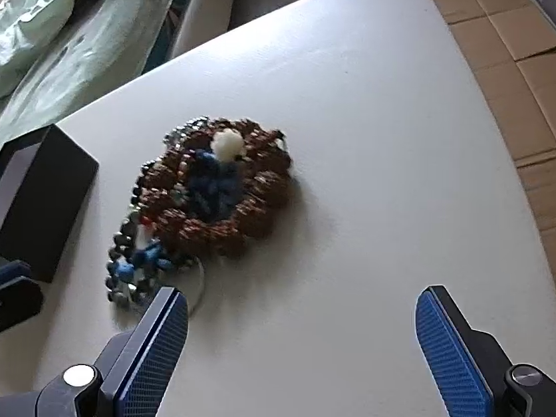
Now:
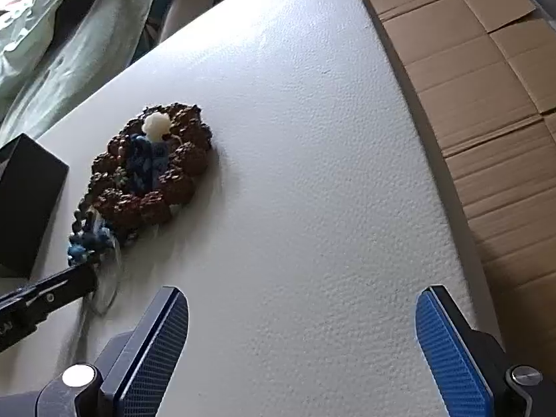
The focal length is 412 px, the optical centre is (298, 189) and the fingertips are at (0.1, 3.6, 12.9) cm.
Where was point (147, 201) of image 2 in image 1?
[220, 231]
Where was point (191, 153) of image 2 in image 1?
[276, 185]
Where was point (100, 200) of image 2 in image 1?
[161, 222]
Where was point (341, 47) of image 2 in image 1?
[440, 89]
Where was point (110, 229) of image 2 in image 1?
[162, 250]
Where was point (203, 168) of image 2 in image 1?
[284, 200]
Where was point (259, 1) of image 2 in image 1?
[331, 17]
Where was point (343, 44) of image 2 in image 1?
[440, 81]
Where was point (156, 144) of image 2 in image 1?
[225, 164]
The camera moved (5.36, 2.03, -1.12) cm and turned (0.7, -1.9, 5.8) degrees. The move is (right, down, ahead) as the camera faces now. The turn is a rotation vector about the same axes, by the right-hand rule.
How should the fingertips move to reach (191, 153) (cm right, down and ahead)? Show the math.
Match in image 1: (276, 185)
Lens distortion: small
With the camera's turn undone = (276, 185) rotated by (-0.7, 1.9, -5.8) degrees = (290, 192)
Parallax in x = 290 − 191 = 99 px
Pixels from centre = 290 − 298 = -8 px
Depth = (focal length × move right − pixels from centre × move ahead) / parallax = (412 × 5.36 − (-8) × (-1.12)) / 99 = (2208.32 − 8.96) / 99 = 2199.36 / 99 = 22.2 cm
Right of the camera = (x − centre x) × depth / focal length = (191 − 298) × 22.2 / 412 = -5.8 cm
Down from the camera = (y − centre y) × depth / focal length = (153 − 189) × 22.2 / 412 = -1.9 cm
From the fingertips = (right, down, depth) − fingertips = (-5.8, -1.9, 22.2) − (0.1, 3.6, 12.9) = (-5.9, -5.5, 9.3) cm
If I closed now, would that point be between the fingertips? no
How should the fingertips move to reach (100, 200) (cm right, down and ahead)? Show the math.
Match in image 1: (161, 222)
Lens distortion: too large to triangulate
Estimated depth ≈ 22.5 cm
Right of the camera ≈ -11.8 cm
Down from the camera ≈ 0.7 cm
From the fingertips = (right, down, depth) − fingertips = (-11.8, 0.7, 22.5) − (0.1, 3.6, 12.9) = (-11.9, -2.9, 9.6) cm
If I closed now, would that point be between the fingertips? no
